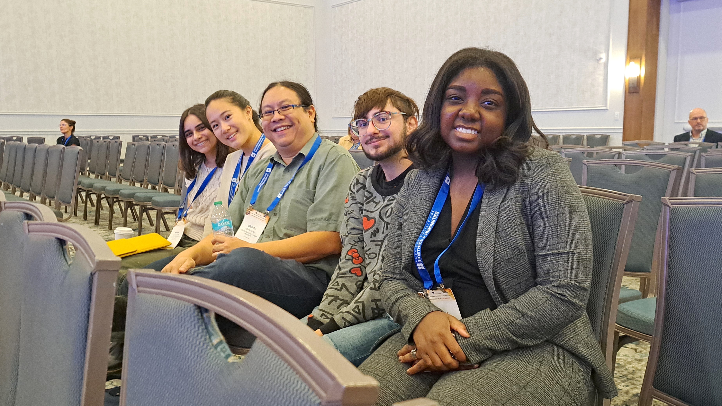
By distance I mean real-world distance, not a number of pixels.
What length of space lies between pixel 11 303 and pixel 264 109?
55.7 inches

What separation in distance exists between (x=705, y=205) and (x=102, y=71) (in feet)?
43.8

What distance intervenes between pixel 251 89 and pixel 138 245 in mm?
12754

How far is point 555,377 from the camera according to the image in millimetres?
1292

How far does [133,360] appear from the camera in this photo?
2.62 ft

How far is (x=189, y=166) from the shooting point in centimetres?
324

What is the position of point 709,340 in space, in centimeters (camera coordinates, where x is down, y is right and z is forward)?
(32, 81, 138)

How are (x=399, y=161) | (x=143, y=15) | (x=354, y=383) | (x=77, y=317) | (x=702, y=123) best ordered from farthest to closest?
(x=143, y=15) → (x=702, y=123) → (x=399, y=161) → (x=77, y=317) → (x=354, y=383)

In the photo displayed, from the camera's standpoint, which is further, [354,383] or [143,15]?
[143,15]

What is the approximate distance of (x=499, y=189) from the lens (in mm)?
1410

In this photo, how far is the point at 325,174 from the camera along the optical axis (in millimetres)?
2250

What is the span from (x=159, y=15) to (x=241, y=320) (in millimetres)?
14273

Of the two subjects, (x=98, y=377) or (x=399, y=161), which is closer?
(x=98, y=377)

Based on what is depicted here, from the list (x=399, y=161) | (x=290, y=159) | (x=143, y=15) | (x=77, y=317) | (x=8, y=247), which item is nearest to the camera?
(x=77, y=317)

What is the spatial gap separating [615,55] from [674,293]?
31.1 feet

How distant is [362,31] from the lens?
14680mm

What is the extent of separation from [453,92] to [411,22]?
12455 mm

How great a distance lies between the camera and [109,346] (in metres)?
0.92

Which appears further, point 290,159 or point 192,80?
point 192,80

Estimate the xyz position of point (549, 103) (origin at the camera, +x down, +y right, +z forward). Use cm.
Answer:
(-182, 344, 1083)

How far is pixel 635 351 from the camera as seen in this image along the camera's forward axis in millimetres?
2947

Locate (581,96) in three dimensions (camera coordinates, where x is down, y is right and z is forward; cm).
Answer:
(-187, 384, 1032)

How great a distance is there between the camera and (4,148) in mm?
7316
